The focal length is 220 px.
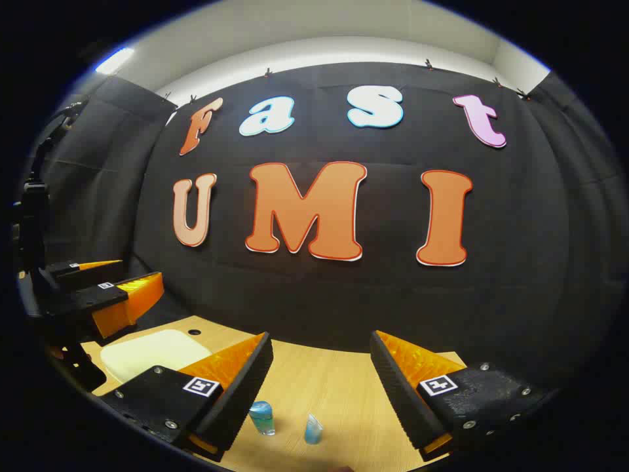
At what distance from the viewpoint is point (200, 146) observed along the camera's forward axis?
0.74m

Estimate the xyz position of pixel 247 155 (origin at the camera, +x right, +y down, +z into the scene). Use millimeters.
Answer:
(-232, -317, 661)

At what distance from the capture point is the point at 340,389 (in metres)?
0.41

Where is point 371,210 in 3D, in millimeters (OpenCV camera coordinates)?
(150, -78, 538)

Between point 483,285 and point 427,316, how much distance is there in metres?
0.20

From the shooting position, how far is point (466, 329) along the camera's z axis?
476 millimetres

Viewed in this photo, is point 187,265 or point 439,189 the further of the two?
point 187,265

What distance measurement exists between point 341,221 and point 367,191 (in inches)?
4.55

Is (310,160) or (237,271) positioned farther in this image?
(237,271)

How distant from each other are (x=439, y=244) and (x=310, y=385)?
55.4 centimetres

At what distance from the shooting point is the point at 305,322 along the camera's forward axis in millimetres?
623

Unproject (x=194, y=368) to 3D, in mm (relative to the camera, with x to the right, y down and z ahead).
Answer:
(-67, 81, 80)

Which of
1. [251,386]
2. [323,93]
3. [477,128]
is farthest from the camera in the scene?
[323,93]

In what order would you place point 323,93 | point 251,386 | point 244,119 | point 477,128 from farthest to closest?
point 244,119, point 323,93, point 477,128, point 251,386

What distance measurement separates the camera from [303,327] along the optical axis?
628mm

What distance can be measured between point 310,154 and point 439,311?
65.6 cm

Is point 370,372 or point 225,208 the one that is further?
point 225,208

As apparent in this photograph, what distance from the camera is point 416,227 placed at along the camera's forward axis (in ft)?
1.67

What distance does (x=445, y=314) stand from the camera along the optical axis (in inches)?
19.58

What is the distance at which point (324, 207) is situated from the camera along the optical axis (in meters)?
0.57

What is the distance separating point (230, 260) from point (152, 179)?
75.0cm

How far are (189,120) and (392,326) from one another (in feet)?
4.49

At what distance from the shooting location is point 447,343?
0.50 m
